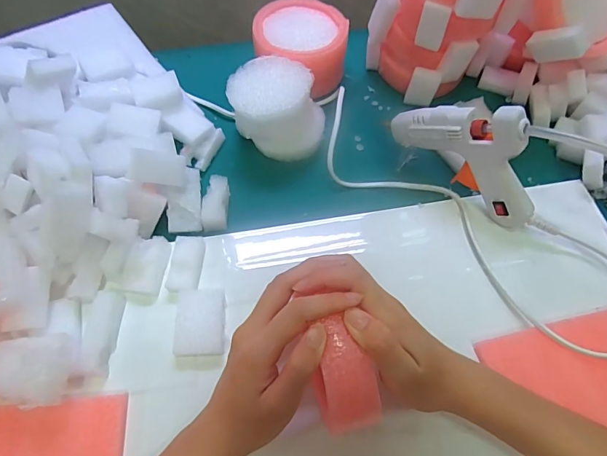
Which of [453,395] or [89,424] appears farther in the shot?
[89,424]

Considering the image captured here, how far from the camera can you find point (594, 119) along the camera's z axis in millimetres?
398

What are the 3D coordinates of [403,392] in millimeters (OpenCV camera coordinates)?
(58, 96, 238)

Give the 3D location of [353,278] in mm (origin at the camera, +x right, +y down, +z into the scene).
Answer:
(30, 31, 249)

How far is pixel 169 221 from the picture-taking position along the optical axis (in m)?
0.373

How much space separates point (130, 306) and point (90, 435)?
0.099 m

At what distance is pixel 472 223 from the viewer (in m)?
0.369

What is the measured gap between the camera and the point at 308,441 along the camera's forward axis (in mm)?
291

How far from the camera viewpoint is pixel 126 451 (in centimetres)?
28.9

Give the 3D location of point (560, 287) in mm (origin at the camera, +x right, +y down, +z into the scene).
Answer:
(216, 50, 344)

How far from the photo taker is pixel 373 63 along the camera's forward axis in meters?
0.485

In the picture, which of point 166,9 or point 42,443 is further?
point 166,9

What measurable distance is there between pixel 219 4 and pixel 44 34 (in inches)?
10.51

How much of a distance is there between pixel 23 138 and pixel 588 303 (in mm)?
492

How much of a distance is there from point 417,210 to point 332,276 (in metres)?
0.172

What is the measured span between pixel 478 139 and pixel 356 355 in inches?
8.20

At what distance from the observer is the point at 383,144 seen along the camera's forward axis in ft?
1.435

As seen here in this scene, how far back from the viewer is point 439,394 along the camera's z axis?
9.61 inches

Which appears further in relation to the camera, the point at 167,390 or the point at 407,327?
the point at 167,390

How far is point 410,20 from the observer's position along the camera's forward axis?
41.8cm

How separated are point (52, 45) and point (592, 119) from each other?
1.801 feet

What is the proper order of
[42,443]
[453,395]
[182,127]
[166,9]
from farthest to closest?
1. [166,9]
2. [182,127]
3. [42,443]
4. [453,395]

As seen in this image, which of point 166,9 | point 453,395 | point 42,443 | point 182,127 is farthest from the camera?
point 166,9
